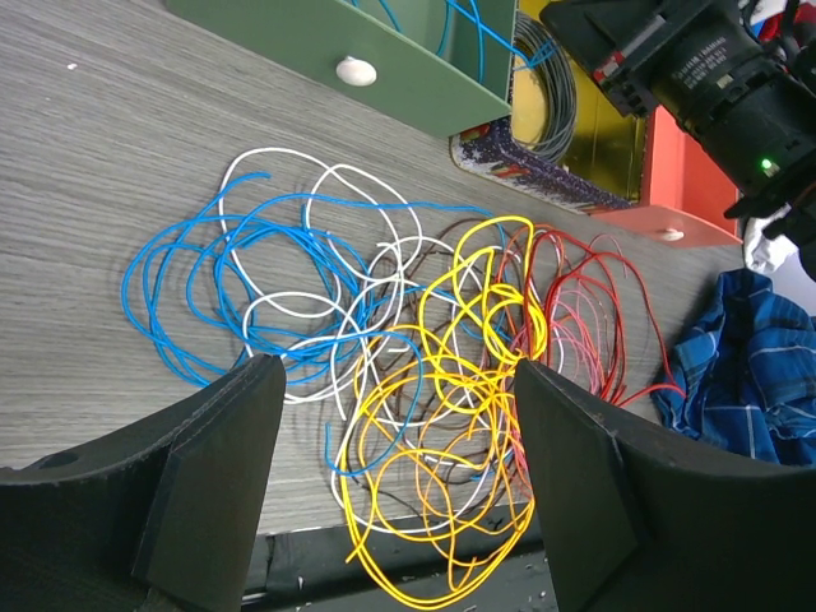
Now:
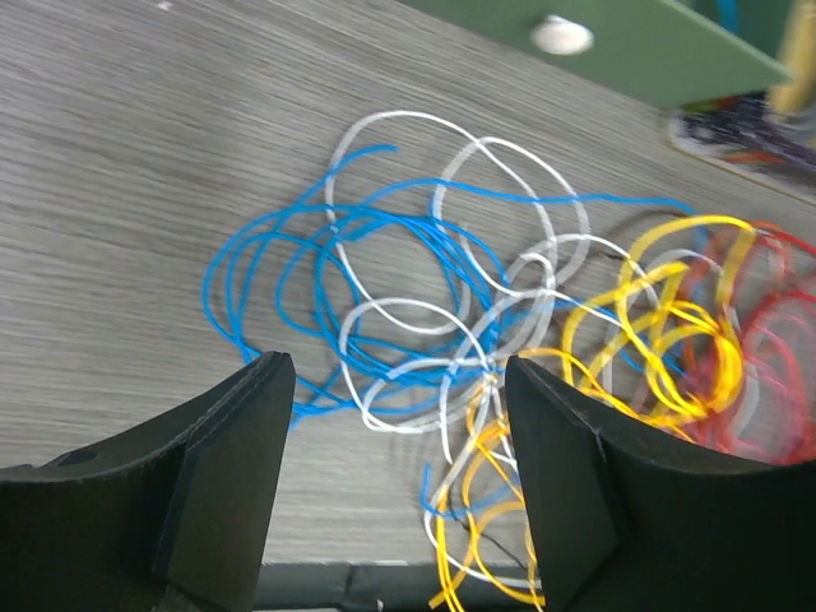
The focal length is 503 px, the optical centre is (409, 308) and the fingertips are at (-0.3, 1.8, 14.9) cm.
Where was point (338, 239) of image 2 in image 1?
[231, 247]
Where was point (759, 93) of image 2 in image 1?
[503, 124]
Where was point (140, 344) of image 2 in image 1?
[62, 346]
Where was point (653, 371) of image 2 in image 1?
[488, 337]
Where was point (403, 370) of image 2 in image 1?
[296, 350]
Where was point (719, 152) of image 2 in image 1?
[491, 169]
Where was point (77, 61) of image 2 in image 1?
out of view
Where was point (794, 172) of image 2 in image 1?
[545, 182]
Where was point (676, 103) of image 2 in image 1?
[453, 134]
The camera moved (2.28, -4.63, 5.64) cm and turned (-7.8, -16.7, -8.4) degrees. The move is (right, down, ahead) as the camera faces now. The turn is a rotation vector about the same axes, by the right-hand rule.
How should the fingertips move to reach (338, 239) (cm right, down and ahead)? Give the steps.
Same point in image 1: (231, 247)
Lens distortion: small
Without the rotation = (231, 247) rotated by (7.8, 16.7, 8.4) degrees = (397, 167)
Shift in y = 167 - 239 = -72 px
Pixels from centre = 167 - 308 = -141 px
Depth = (focal length × move down - pixels from centre × move ahead) / shift = (503 × (-4.63) - (-141) × 5.64) / (-72) = (-2328.89 - (-795.24)) / (-72) = -1533.65 / (-72) = 21.3 cm
Right of the camera = (x - centre x) × depth / focal length = (338 - 409) × 21.3 / 503 = -3.0 cm
Down from the camera = (y - centre y) × depth / focal length = (239 - 308) × 21.3 / 503 = -2.9 cm
From the fingertips = (right, down, depth) - fingertips = (-3.0, -2.9, 21.3) - (-0.3, 1.8, 14.9) = (-2.7, -4.7, 6.4) cm
Between the fingers? no
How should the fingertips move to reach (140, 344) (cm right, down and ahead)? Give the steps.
Same point in image 1: (62, 346)
Lens distortion: small
Without the rotation = (62, 346) rotated by (7.8, 16.7, 8.4) degrees = (248, 242)
Shift in x = 248 - 140 = 108 px
Pixels from centre = 248 - 409 = -161 px
Depth = (focal length × move right - pixels from centre × move ahead) / shift = (503 × 2.28 - (-161) × 5.64) / 108 = (1146.84 - (-908.04)) / 108 = 2054.88 / 108 = 19.0 cm
Right of the camera = (x - centre x) × depth / focal length = (140 - 409) × 19.0 / 503 = -10.2 cm
Down from the camera = (y - centre y) × depth / focal length = (344 - 308) × 19.0 / 503 = 1.4 cm
From the fingertips = (right, down, depth) - fingertips = (-10.2, 1.4, 19.0) - (-0.3, 1.8, 14.9) = (-9.9, -0.4, 4.1) cm
Between the fingers? no
